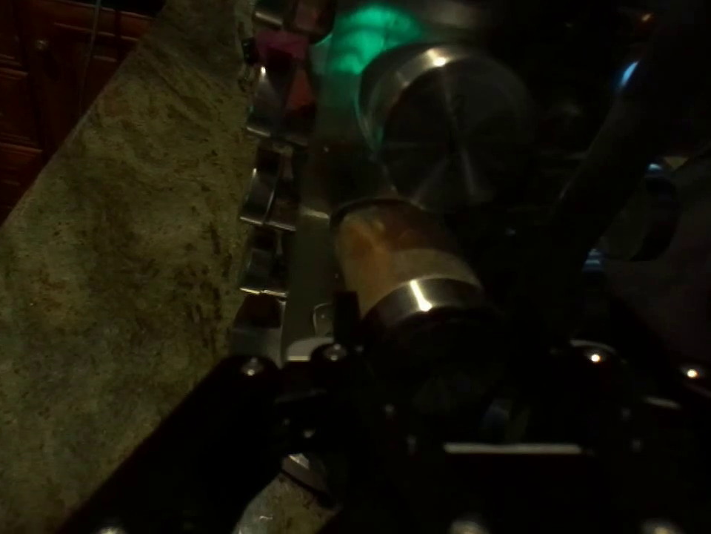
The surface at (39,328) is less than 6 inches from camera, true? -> No
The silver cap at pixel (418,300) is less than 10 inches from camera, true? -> Yes
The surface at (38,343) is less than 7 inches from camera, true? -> No
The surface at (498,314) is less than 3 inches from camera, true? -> No
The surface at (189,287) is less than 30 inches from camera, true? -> Yes
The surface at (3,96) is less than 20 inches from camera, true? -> No
